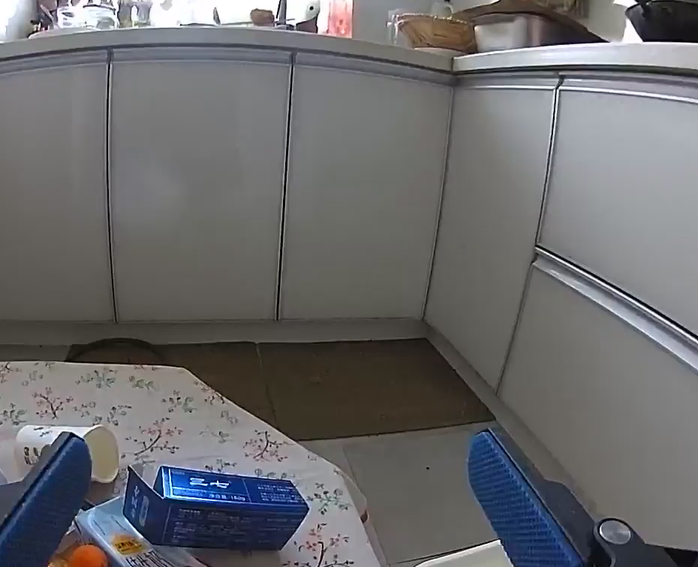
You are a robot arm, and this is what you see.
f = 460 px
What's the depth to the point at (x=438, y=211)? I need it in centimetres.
roughly 116.1 centimetres
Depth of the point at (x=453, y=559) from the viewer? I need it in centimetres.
roughly 33.1 centimetres
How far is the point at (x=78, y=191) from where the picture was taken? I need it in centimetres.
roughly 89.0 centimetres
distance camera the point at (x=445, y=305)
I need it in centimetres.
roughly 115.8 centimetres
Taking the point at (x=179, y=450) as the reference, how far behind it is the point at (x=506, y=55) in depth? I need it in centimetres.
roughly 38.9 centimetres
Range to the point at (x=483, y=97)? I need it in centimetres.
roughly 95.0 centimetres
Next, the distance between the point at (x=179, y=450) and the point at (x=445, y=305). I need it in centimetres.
roughly 84.9 centimetres
